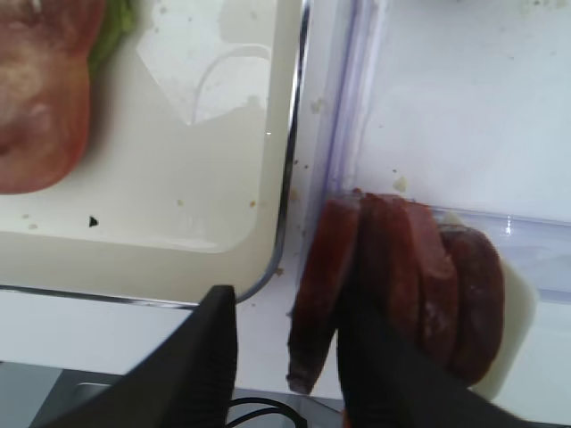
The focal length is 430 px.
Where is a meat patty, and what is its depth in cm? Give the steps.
Position in the image: (475, 256)
Edges: (470, 228), (479, 379)
Apparent span = √((479 − 470)² + (379 − 228)²) = 151 px
Actual span ≈ 4.2 cm
Depth = focal length × actual span ÷ apparent span = 430 × 4.2 ÷ 151 = 12.0 cm
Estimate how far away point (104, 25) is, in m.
0.128
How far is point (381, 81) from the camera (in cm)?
15.3
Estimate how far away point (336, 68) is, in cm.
15.2
